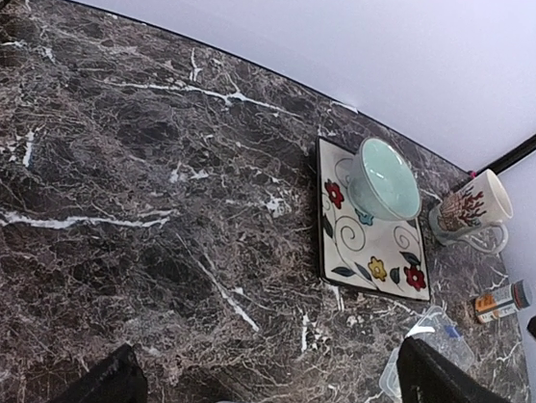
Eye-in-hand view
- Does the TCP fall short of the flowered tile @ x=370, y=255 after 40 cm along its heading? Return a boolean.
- false
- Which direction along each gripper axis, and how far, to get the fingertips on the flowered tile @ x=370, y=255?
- 131 mm to the right; 154 mm down; 273 mm forward
